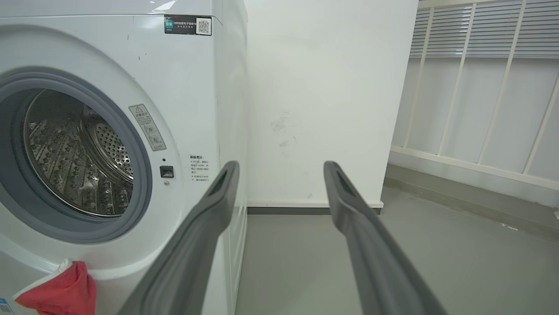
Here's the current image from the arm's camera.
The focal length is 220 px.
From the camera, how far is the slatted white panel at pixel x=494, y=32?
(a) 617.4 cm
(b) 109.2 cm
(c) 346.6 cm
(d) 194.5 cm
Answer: b
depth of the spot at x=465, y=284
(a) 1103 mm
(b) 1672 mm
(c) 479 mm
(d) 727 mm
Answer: d
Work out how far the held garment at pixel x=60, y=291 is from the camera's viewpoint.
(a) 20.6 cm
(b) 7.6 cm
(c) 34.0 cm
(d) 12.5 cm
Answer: c
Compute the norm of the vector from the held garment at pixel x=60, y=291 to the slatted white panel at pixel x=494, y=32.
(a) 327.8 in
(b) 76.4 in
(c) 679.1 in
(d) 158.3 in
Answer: b
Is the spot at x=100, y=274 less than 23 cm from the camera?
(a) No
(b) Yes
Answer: a
